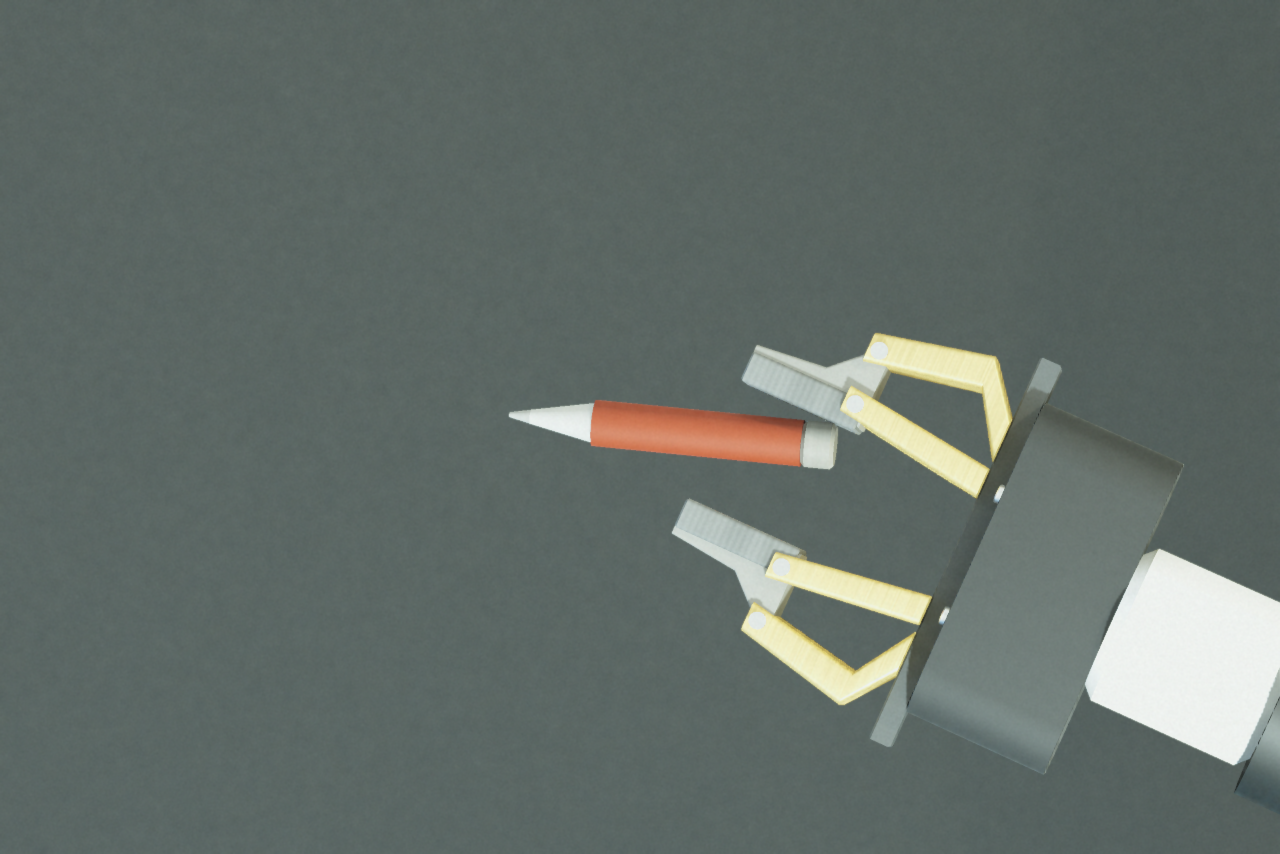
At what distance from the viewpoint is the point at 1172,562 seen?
105.1 centimetres

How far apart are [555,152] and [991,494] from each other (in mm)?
1151

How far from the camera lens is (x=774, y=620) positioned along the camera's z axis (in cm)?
106.0

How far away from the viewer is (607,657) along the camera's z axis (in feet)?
7.173

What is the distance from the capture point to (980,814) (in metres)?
2.185

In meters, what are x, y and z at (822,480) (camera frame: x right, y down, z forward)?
(0.097, 0.028, 2.189)

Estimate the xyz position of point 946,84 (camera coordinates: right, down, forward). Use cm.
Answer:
(16.2, -18.2, 219.5)

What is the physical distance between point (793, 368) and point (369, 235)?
1143 millimetres

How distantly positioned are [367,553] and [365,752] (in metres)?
0.105

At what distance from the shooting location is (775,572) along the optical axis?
1.059m

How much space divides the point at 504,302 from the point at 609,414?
3.671 feet

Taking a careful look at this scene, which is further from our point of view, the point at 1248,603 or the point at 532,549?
the point at 532,549

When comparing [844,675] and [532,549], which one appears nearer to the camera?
[844,675]

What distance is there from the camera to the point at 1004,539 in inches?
41.34

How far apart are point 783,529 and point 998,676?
1.140 meters

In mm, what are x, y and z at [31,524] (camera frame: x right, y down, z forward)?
(-321, 52, 2187)

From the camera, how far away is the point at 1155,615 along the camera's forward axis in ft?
3.410

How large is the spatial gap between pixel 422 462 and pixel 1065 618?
3.817 ft

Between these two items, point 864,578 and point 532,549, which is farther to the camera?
point 532,549

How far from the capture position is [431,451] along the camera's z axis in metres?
2.189

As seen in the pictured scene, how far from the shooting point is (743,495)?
2189 millimetres
